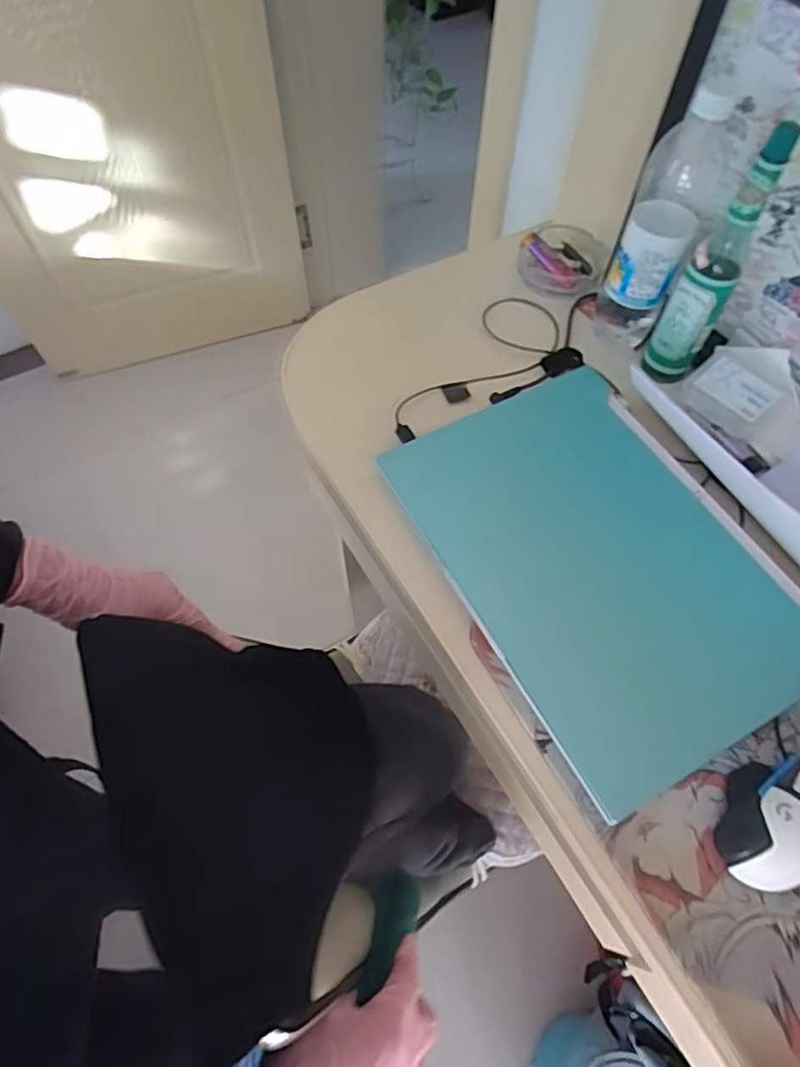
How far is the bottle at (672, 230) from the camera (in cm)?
57.9
